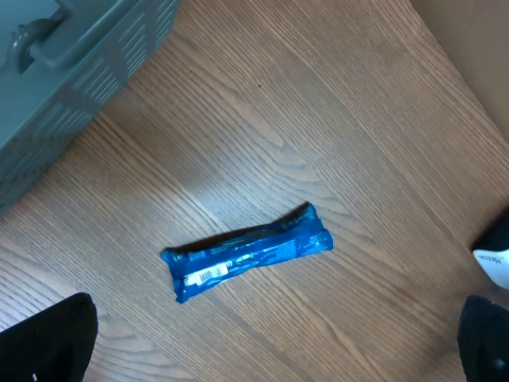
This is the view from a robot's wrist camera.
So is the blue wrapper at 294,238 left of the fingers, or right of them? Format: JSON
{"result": "right"}
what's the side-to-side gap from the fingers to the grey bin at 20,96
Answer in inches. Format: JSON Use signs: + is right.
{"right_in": -4.7}
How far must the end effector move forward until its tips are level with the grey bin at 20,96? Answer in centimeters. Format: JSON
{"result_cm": 9.4}
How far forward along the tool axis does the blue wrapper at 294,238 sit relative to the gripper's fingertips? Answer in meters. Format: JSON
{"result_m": 0.266}
